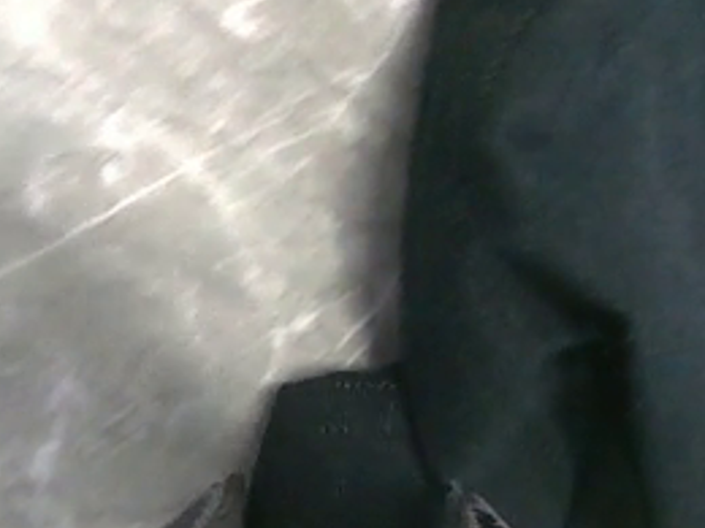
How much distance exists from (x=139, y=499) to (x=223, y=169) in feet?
0.158

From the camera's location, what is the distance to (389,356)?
16.0 centimetres

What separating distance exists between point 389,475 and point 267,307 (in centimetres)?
3.0

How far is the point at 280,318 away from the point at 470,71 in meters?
0.043

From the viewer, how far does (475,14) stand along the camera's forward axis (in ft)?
0.493

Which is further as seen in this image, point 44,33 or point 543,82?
point 543,82

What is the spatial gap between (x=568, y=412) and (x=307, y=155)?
0.204 feet

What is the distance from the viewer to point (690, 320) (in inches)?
7.08

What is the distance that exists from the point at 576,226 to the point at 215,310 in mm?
56

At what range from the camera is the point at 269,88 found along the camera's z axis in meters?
0.143

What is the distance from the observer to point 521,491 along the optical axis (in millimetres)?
170

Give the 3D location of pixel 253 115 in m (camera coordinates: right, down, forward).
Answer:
(-0.013, -0.019, 0.143)

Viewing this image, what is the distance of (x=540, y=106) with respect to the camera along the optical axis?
15.6 centimetres

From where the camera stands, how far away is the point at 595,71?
0.524 feet

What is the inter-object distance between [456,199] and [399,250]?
0.037 feet

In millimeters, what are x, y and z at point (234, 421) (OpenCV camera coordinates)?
(-17, 23, 152)

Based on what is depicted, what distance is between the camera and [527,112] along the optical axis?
0.506 feet

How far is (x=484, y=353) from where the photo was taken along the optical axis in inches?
6.18

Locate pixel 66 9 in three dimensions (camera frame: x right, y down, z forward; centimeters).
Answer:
(-3.4, -3.0, 13.0)
